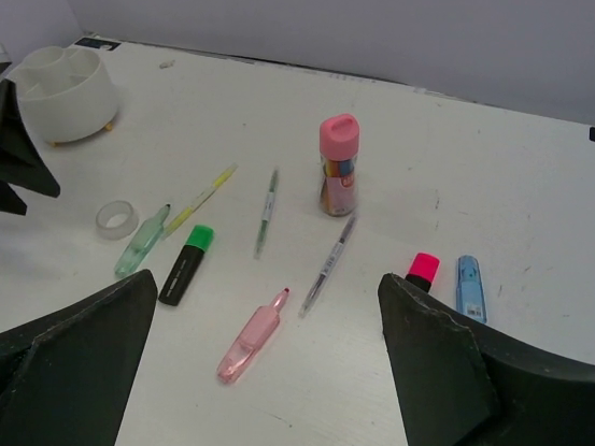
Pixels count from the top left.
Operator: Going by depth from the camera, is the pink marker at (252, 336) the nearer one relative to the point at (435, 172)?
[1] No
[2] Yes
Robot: [2] Yes
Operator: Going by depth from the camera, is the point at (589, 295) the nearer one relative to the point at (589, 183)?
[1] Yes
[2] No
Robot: [1] Yes
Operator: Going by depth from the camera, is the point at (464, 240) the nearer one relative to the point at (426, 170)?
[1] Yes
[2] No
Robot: [1] Yes
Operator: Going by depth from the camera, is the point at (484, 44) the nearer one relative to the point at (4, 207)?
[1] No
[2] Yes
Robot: [1] No
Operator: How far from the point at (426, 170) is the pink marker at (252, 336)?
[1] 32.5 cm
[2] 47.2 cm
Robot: [1] 32.5 cm
